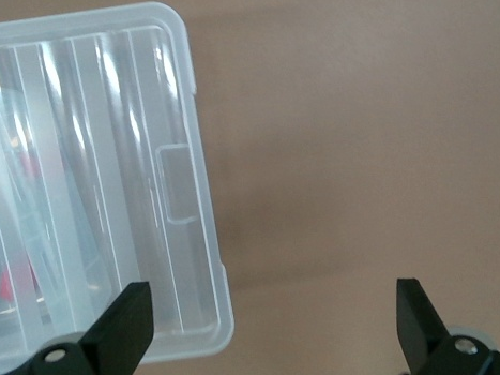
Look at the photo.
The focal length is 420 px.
Looking at the image, how far left or right of the fingertips is the lid at pixel 96,178?

From here, 22.0 cm left.

How far in front of the end effector tip, along its axis, is the lid at pixel 96,178?

30.6 cm ahead.

